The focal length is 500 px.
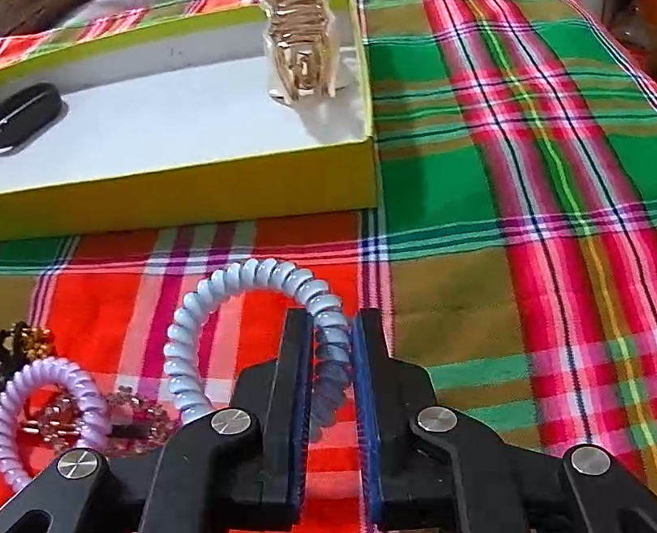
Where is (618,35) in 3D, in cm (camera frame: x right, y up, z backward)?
(58.6, 44.0, -78.8)

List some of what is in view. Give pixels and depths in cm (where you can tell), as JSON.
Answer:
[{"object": "yellow-green tray", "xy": [138, 201], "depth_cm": 18.8}, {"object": "pale blue spiral hair tie", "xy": [210, 304]}, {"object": "black band", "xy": [18, 117]}, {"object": "lilac spiral tie", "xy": [45, 413]}]

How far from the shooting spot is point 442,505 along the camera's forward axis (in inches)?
2.76

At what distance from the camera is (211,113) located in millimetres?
251

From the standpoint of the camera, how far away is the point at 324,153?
6.72 inches

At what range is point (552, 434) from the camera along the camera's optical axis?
13.1 cm

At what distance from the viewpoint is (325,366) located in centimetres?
12.0

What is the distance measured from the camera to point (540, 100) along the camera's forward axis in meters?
0.221

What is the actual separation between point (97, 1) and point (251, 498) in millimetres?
636

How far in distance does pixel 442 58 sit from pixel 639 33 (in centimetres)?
83.5

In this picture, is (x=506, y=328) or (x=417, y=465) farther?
(x=506, y=328)

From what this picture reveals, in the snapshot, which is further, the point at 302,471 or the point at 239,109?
the point at 239,109

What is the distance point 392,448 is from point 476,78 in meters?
0.219

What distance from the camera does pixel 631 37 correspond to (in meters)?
0.782

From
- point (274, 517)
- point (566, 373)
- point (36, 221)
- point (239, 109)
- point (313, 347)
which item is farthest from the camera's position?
point (239, 109)

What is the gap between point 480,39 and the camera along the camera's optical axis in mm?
267

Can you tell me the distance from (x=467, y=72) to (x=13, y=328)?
9.89 inches

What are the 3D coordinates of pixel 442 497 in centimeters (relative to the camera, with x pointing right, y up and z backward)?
(1.8, -3.7, -7.0)
